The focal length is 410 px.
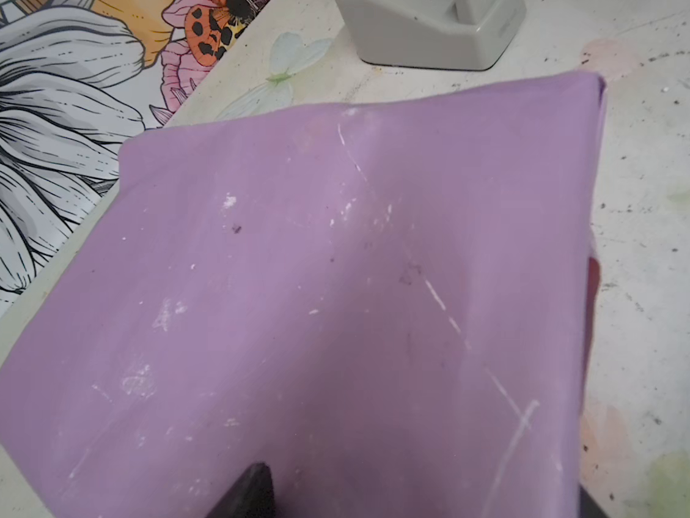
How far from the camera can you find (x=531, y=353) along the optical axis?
0.240ft

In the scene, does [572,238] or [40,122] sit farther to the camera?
[40,122]

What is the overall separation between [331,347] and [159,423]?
6.0 centimetres

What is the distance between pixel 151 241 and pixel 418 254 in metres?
0.12

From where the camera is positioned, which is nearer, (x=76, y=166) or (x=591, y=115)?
(x=591, y=115)

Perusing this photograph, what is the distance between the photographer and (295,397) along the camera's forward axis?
10.8cm

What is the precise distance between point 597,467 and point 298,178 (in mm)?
135

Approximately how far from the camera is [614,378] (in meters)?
0.13

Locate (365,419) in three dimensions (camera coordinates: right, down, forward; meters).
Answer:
(0.005, 0.033, 0.092)

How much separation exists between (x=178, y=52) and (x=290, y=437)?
45.5cm

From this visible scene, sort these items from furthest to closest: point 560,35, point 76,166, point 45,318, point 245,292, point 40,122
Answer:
point 76,166, point 40,122, point 560,35, point 45,318, point 245,292

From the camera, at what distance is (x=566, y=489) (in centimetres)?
6.2

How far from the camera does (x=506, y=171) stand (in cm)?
9.6

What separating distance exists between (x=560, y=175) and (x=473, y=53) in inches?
6.82

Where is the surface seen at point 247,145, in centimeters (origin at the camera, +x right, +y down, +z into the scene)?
(-3.6, -4.1, 16.5)

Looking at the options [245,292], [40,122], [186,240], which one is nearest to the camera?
[245,292]

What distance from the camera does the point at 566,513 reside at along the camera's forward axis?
2.41 inches

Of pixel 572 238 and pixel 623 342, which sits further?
pixel 623 342

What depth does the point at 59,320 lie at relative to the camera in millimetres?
180

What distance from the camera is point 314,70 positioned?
1.111 feet

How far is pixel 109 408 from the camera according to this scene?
143 mm

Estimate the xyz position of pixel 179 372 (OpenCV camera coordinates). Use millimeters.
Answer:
(-49, 32, 136)

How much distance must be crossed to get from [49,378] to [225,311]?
0.08 meters
